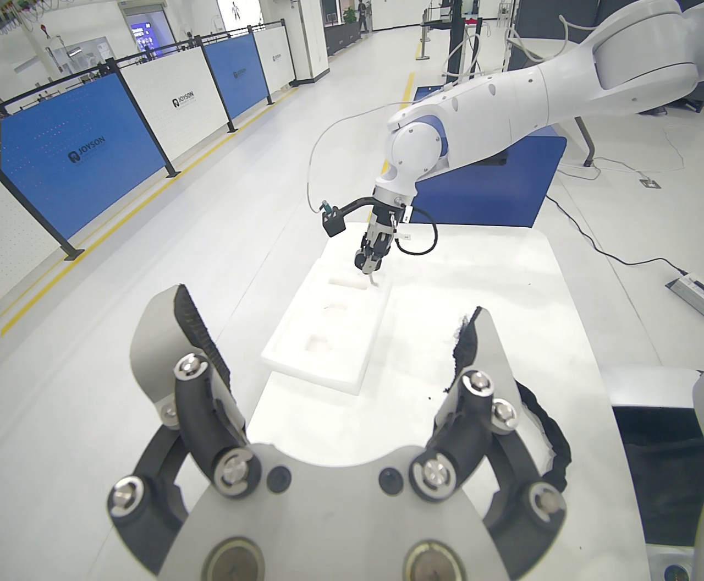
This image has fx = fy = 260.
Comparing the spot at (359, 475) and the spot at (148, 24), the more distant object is the spot at (148, 24).
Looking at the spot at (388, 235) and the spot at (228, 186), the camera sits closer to the spot at (388, 235).
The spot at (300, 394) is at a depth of 1.6 ft.
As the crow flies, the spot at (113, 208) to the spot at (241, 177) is 4.5 ft.
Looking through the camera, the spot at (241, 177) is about 8.8 ft away.
